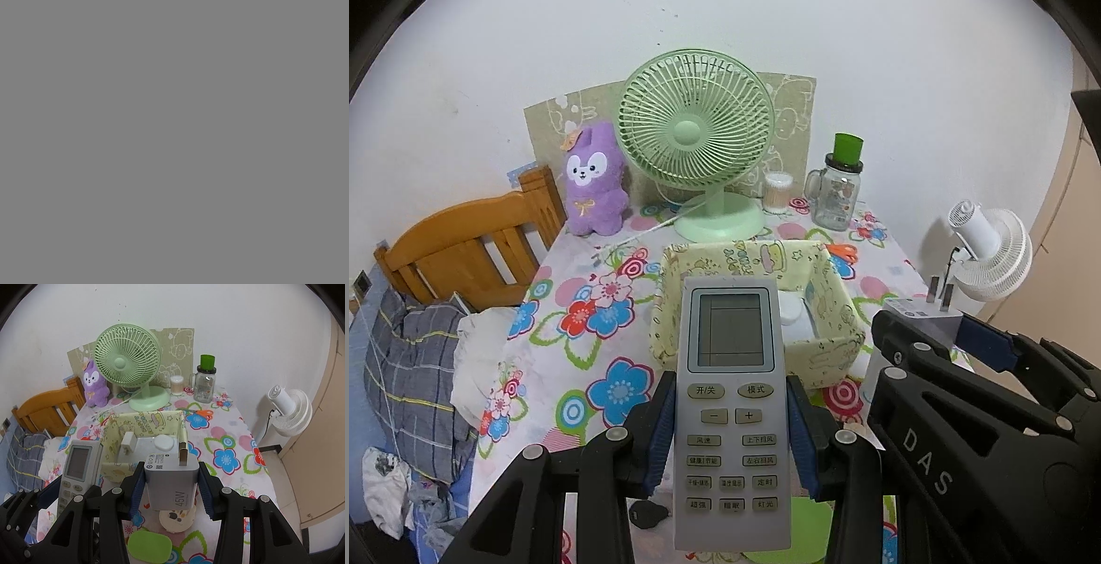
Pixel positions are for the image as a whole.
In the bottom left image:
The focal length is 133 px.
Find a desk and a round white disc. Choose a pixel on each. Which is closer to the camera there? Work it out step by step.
Desk: at (233, 435), depth ≈ 39.1 cm
Round white disc: at (163, 442), depth ≈ 35.1 cm
Compare the depths: 35.1 < 39.1
Answer: round white disc
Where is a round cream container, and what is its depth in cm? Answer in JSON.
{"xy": [175, 519], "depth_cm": 23.1}
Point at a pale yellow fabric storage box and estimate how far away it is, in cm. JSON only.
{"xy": [149, 421], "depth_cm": 34.3}
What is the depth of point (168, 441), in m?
0.35
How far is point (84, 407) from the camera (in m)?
0.54
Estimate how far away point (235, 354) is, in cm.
48.6
